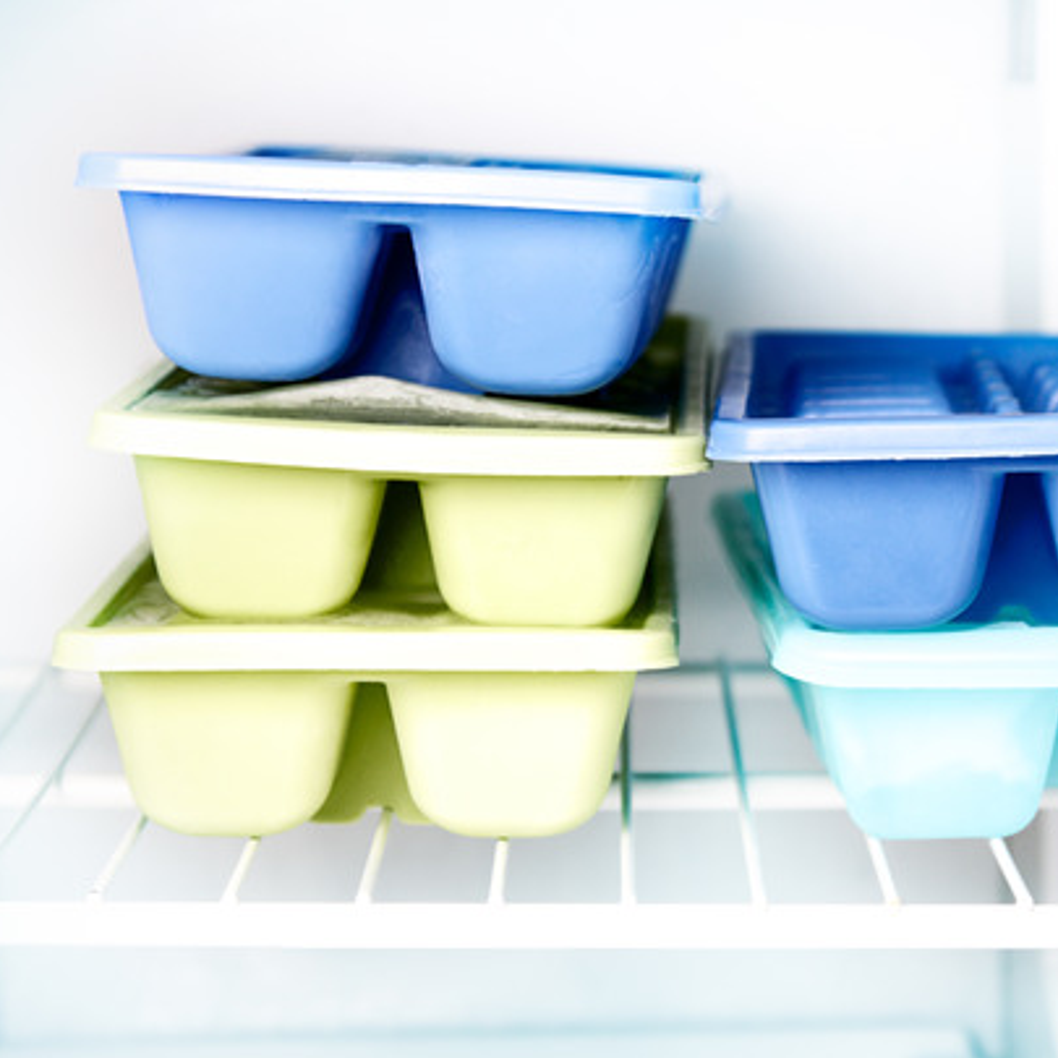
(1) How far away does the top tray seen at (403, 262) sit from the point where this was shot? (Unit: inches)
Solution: Looks like 19.9 inches.
